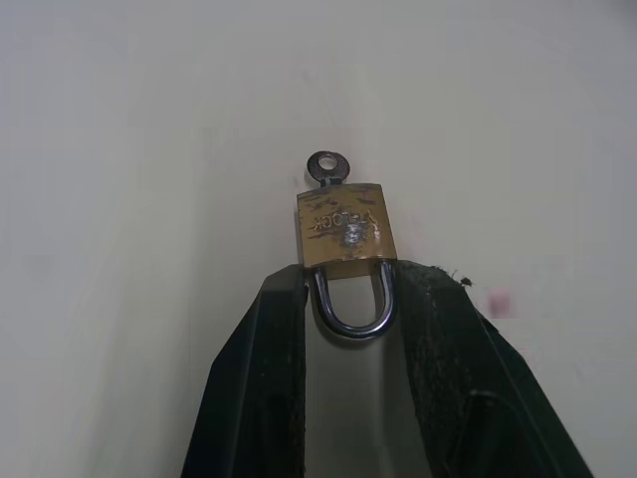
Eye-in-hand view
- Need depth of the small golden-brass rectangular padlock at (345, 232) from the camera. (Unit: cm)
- It's 9.6 centimeters away.
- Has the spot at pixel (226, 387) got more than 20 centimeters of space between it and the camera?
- no
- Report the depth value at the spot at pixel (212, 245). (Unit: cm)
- Somewhere near 10.9 centimeters.
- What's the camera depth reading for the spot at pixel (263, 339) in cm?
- Maybe 6.9 centimeters.
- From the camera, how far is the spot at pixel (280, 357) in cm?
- 6.5 centimeters.
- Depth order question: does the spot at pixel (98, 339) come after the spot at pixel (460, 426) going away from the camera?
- yes
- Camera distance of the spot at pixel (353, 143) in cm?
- The camera is 12.3 centimeters from the spot at pixel (353, 143).
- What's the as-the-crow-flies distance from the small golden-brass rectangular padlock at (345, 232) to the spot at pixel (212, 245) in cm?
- I get 3.8 centimeters.
